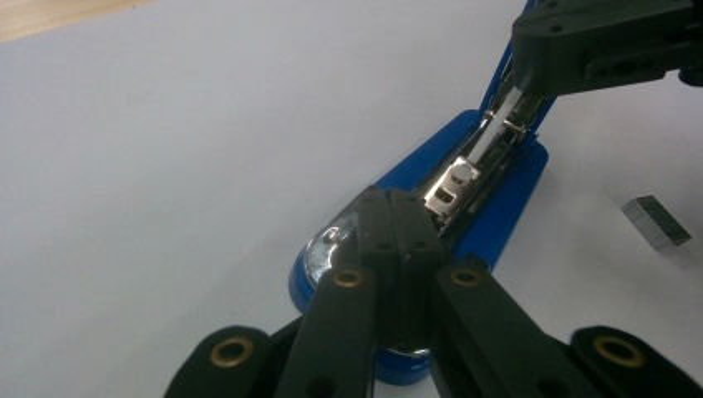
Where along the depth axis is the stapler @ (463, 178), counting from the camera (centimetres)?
The depth is 12.4 centimetres.
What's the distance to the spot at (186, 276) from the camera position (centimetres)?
12.7 centimetres from the camera.
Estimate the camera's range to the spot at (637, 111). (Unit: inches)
It's roughly 8.8 inches from the lens.
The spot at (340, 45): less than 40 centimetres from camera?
Yes.
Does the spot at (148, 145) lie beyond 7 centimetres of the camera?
Yes.
